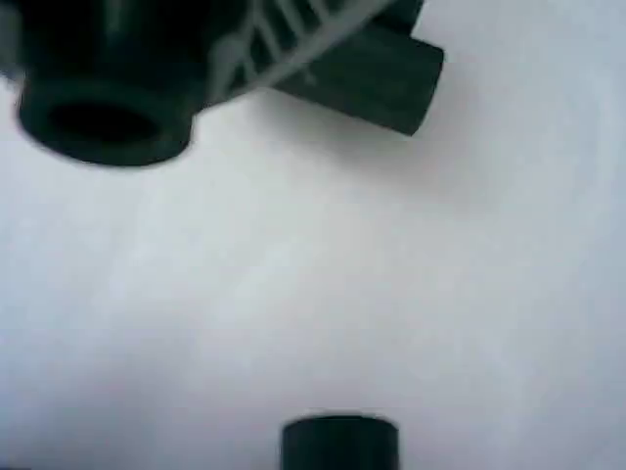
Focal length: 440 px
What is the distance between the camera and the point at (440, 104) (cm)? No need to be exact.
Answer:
approx. 17 centimetres
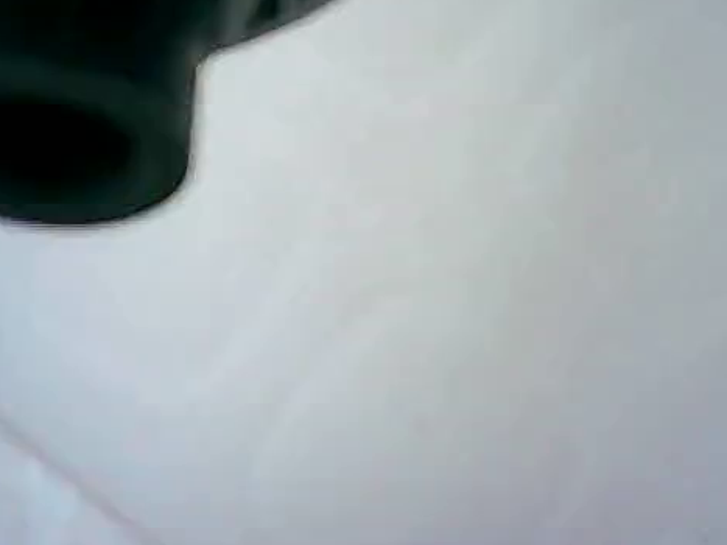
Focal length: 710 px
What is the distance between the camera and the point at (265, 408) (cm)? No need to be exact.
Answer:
approx. 29 centimetres
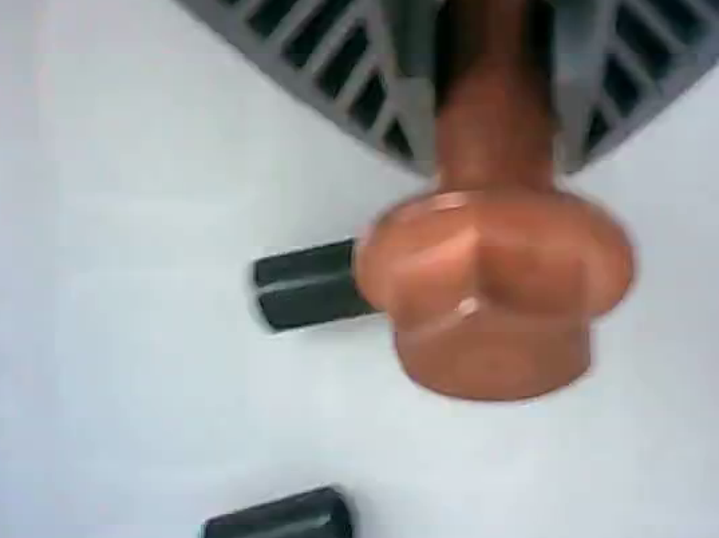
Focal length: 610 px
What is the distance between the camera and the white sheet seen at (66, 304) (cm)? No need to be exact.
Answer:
approx. 26 centimetres
